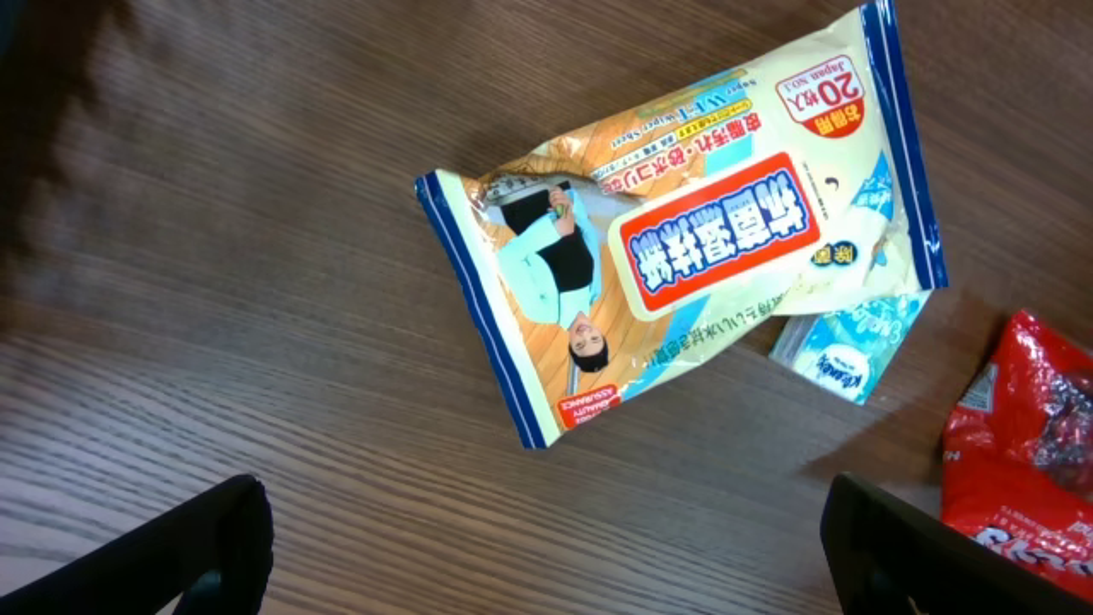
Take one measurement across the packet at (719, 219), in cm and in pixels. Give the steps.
True size ≈ 21.6 cm
Opposite edges: (473, 315), (916, 143)
Apparent size = √((916 - 473)² + (315 - 143)²) = 475 px
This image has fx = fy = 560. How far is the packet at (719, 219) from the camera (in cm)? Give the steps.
Depth = focal length · true size / apparent size = 560 · 21.6 / 475 = 25.5 cm
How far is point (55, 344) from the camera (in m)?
0.248
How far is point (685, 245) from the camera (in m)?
0.248
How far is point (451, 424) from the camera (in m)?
0.286
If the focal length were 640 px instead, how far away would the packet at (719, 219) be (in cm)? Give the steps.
Depth = focal length · true size / apparent size = 640 · 21.6 / 475 = 29.1 cm
